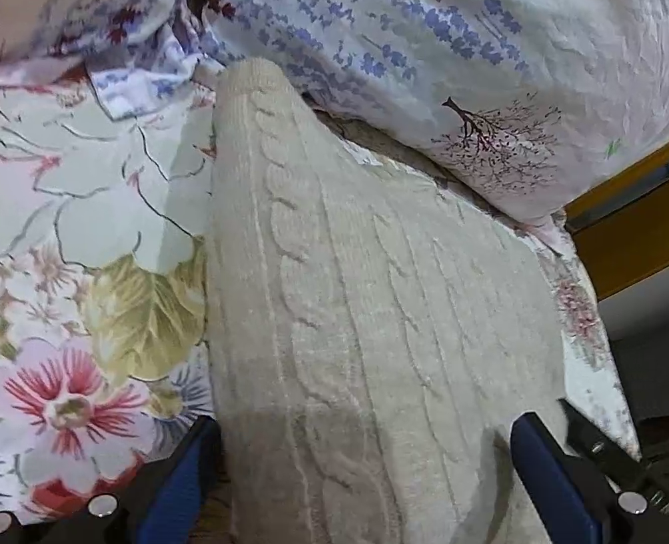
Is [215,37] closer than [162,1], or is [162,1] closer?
[162,1]

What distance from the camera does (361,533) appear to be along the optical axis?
0.079 meters

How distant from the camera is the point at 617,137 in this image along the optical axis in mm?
281

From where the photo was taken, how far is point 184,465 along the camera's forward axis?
84 mm

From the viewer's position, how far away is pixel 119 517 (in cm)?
6.3

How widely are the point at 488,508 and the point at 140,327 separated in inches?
4.73

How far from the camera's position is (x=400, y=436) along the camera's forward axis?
9.6 cm

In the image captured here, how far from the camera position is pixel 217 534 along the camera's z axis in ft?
0.330

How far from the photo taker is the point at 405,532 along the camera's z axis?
0.266ft

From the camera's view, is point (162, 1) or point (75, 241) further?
point (162, 1)

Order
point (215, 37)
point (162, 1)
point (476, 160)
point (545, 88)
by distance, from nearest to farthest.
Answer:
point (162, 1) → point (215, 37) → point (545, 88) → point (476, 160)

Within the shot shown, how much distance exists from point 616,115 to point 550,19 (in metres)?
0.125

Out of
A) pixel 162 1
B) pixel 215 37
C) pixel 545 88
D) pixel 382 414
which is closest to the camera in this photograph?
pixel 382 414

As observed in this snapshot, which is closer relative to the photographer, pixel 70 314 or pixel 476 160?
pixel 70 314

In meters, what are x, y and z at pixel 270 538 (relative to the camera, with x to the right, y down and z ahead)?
(-0.017, 0.063, 0.083)

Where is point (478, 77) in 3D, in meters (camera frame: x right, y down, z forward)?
(0.085, -0.122, 0.222)

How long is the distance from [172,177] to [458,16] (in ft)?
0.555

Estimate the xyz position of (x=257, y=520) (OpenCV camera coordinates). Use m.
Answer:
(-0.020, 0.061, 0.088)

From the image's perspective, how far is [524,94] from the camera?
0.769 feet

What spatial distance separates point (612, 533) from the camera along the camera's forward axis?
0.189 feet

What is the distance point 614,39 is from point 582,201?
20.65 inches

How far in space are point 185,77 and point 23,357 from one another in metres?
0.136

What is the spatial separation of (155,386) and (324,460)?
0.060 metres
